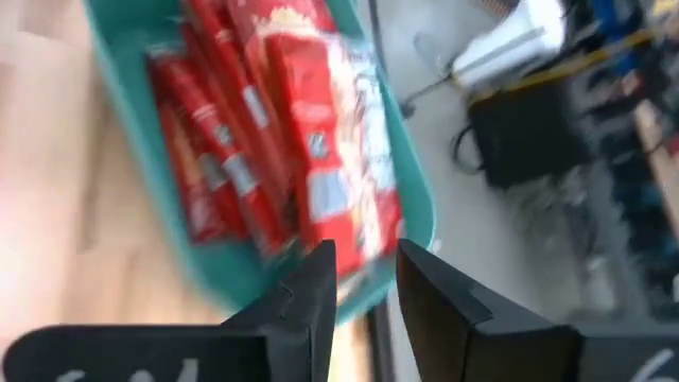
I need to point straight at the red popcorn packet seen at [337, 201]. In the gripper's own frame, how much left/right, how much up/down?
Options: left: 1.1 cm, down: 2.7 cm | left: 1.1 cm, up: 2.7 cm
left: 1.1 cm, down: 2.7 cm
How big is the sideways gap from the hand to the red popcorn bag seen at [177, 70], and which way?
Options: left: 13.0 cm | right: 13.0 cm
left: 13.0 cm
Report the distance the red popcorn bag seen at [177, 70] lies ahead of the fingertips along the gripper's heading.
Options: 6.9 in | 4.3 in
6.9 in
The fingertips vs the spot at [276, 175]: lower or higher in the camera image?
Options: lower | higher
lower
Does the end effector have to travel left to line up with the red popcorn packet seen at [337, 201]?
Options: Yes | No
Yes
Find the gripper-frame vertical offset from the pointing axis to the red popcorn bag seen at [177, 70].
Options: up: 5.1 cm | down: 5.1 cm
up: 5.1 cm
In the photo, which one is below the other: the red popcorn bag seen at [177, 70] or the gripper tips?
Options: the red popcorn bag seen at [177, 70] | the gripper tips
the gripper tips
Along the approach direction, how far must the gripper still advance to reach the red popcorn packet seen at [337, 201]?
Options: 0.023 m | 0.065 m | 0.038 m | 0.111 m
0.111 m
